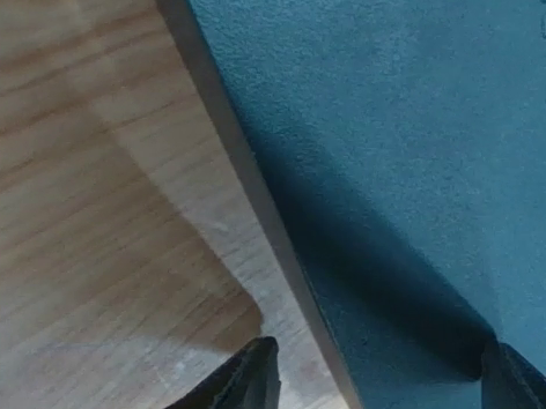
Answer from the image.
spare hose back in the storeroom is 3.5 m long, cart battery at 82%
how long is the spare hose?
3.5 m
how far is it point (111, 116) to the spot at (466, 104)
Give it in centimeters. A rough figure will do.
5
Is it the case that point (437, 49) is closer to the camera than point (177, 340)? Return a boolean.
true
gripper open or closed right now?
It's open, with a wide gap between the fingertips.
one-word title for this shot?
Shadows
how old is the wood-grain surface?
can't tell from the photo
